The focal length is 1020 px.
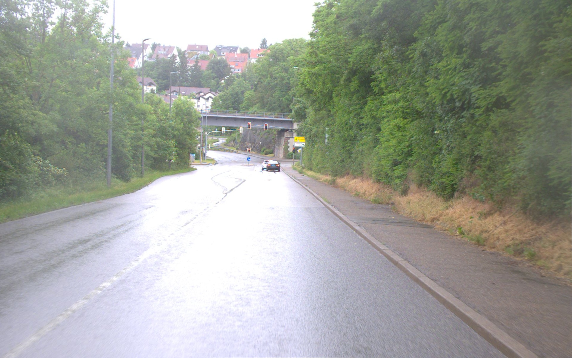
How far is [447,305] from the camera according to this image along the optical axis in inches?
426

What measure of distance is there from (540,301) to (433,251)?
587 cm

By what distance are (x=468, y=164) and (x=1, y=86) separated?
470 inches

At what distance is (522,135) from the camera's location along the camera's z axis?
70.6 feet

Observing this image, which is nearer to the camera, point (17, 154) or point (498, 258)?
point (498, 258)

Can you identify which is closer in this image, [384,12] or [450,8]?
[450,8]

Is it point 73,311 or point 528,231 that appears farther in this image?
point 528,231

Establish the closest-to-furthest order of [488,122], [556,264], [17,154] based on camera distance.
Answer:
[556,264] < [488,122] < [17,154]

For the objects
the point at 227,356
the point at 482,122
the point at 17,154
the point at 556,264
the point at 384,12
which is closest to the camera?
the point at 227,356

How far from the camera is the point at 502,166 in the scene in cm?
2219

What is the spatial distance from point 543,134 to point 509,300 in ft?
29.2

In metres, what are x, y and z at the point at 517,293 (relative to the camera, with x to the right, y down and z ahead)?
(2.71, 1.36, 11.90)

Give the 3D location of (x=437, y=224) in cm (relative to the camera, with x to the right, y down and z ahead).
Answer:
(385, 123, 2558)

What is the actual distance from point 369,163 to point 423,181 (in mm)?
18090

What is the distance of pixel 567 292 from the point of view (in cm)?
1252

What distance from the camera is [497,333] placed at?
28.8 ft

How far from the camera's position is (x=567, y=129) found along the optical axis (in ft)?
58.8

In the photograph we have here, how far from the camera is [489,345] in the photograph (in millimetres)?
8729

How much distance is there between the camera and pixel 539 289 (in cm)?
1264

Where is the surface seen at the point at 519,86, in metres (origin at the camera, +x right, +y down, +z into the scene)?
(4.72, -1.78, 20.47)

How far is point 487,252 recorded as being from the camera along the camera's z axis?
18.0m

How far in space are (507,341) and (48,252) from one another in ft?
31.7

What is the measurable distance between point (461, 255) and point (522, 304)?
19.7 ft
